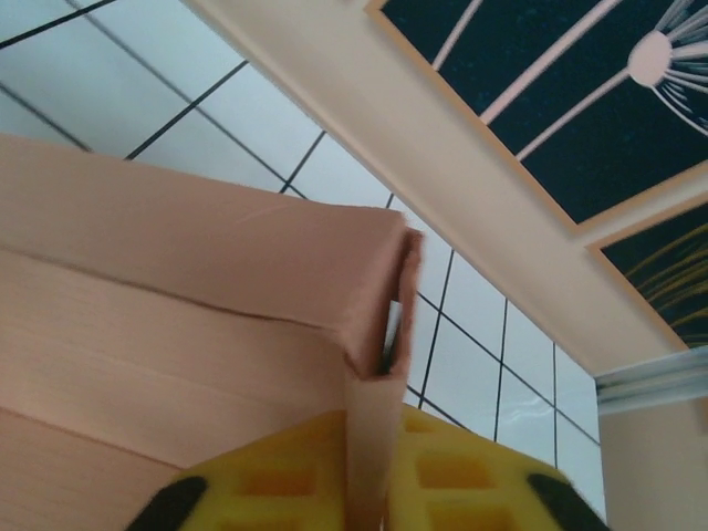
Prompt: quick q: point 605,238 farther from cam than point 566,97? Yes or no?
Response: yes

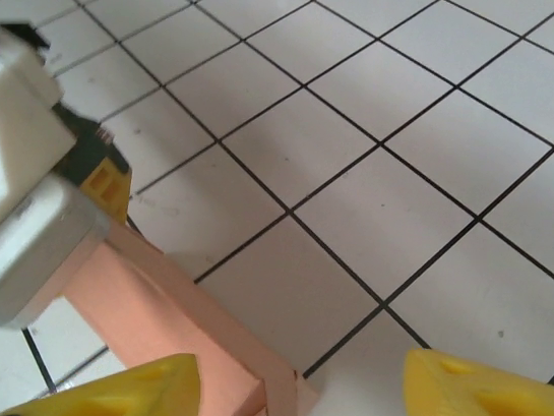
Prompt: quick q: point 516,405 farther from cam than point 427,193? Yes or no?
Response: no

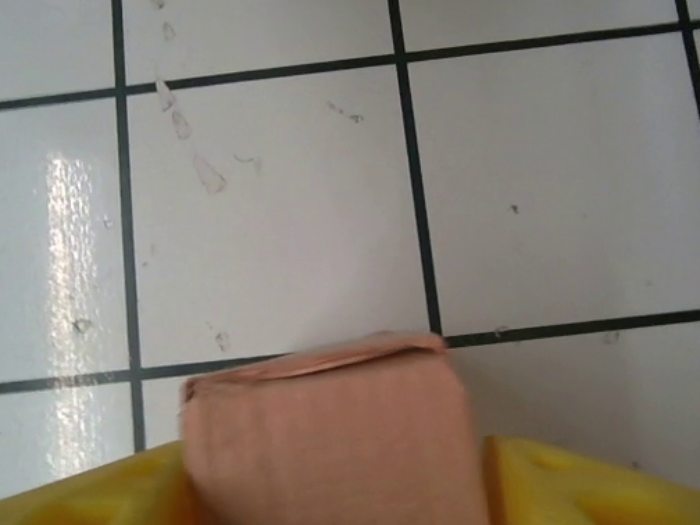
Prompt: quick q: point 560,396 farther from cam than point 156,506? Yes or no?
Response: yes

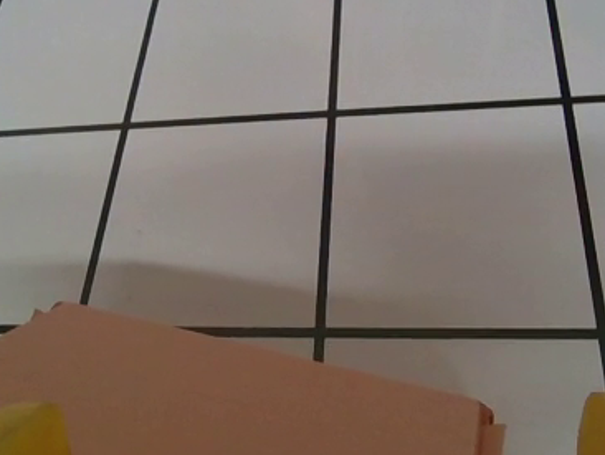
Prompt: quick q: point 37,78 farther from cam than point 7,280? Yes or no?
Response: yes

